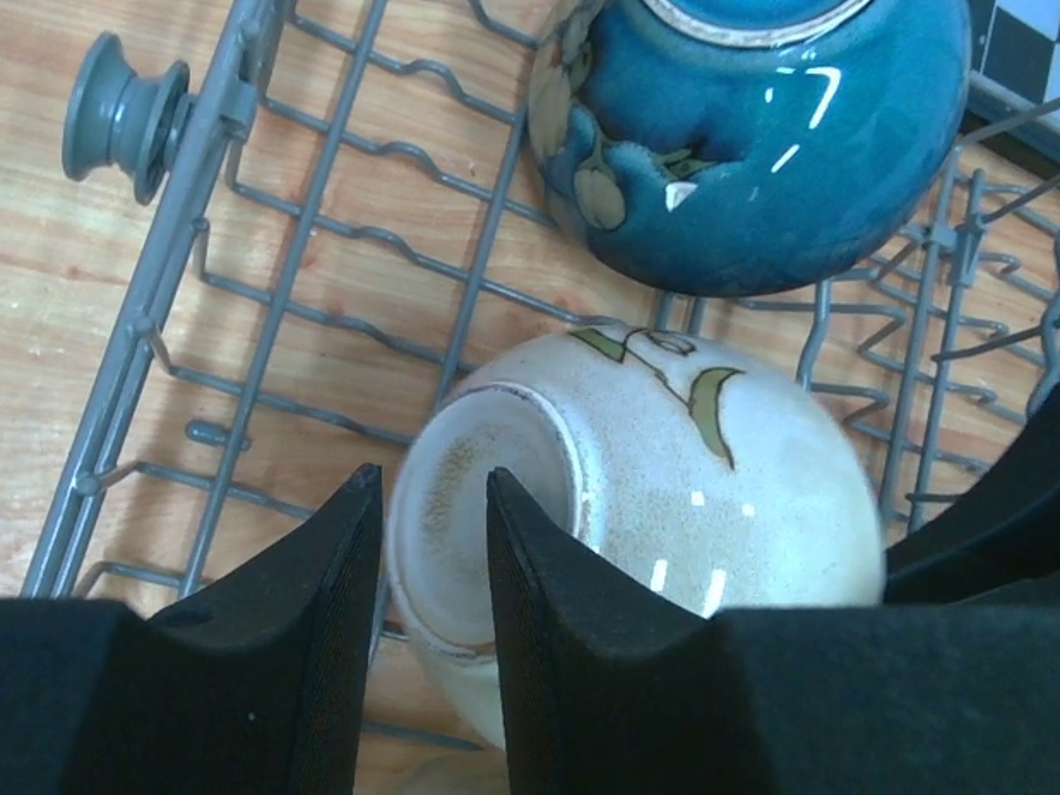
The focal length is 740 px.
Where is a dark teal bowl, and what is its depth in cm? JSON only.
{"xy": [745, 117], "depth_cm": 17.3}
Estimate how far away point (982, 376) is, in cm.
31.2
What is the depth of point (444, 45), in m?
0.25
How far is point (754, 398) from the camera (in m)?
0.15
